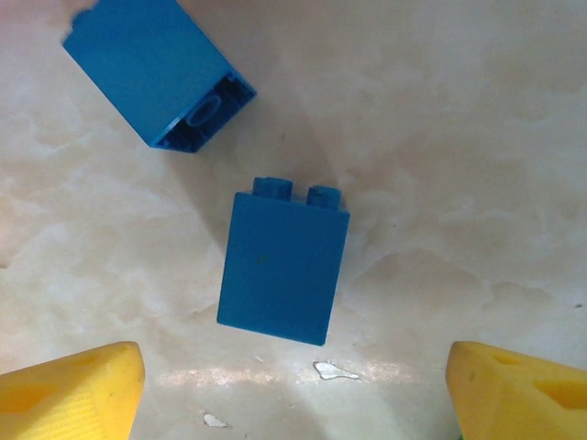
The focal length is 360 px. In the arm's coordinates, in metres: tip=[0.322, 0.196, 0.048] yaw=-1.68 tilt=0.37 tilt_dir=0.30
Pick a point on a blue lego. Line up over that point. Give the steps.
Blue lego: pixel (143, 50)
Where the gripper would land: (300, 346)
Offset right in the picture ~ -0.042 m
Offset up in the picture ~ 0.081 m
Picture right, in the arm's axes = (cos(yaw), sin(yaw)) = (cos(-1.68), sin(-1.68)) = (-0.109, -0.994)
Picture up, in the arm's axes = (-sin(yaw), cos(yaw)) = (0.994, -0.109)
Move = offset right * picture right + offset up * picture up = -0.042 * (-0.109, -0.994) + 0.081 * (0.994, -0.109) = (0.085, 0.033) m
Goal = tip + move = (0.322, 0.196) + (0.085, 0.033) = (0.407, 0.229) m
Length of the move = sqrt(0.085**2 + 0.033**2) = 0.091 m
Lined up to begin with (within 0.02 m)? 0.091 >= 0.02, so no
